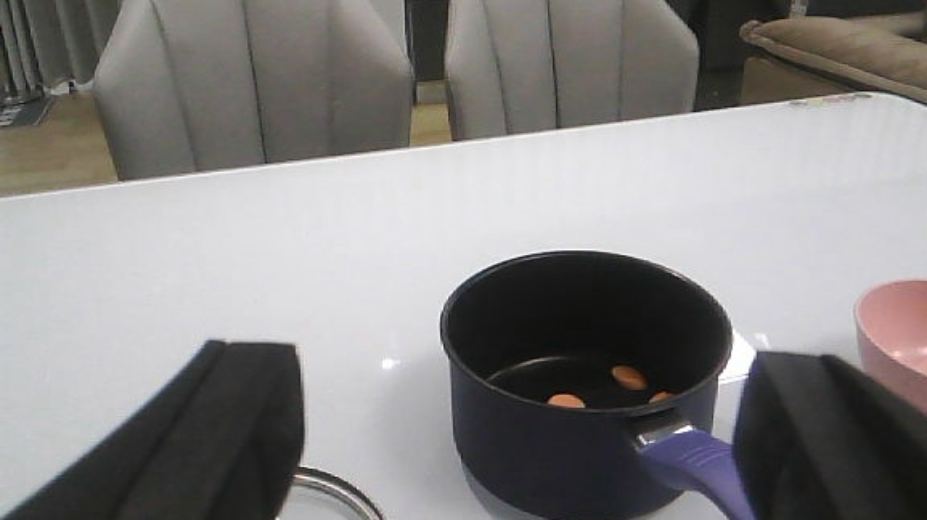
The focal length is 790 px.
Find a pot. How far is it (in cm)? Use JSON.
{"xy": [537, 326], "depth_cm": 54.4}
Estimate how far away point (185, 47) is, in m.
1.267
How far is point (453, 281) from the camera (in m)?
0.671
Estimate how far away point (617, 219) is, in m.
0.784
